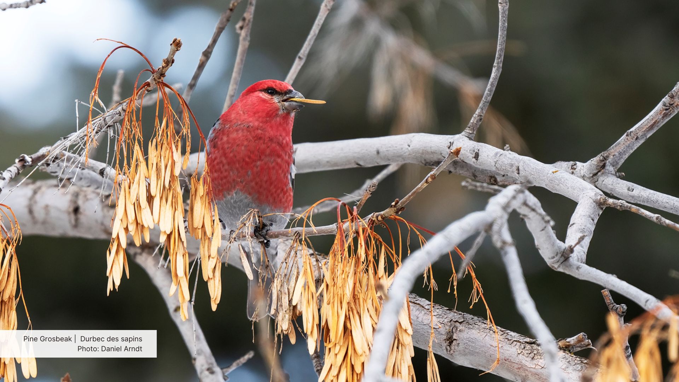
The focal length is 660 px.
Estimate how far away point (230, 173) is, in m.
0.508
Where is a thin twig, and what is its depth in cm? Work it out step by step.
Location: (353, 194)
Opposite edges: (293, 212), (402, 165)
Apparent size = √((402 − 293)² + (212 − 165)²) = 119 px
Real size ≈ 11.0 cm
Depth = focal length × real size ÷ apparent size = 660 × 11.0 ÷ 119 = 61.0 cm
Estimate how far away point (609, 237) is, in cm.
84.2
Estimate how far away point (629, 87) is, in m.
0.841
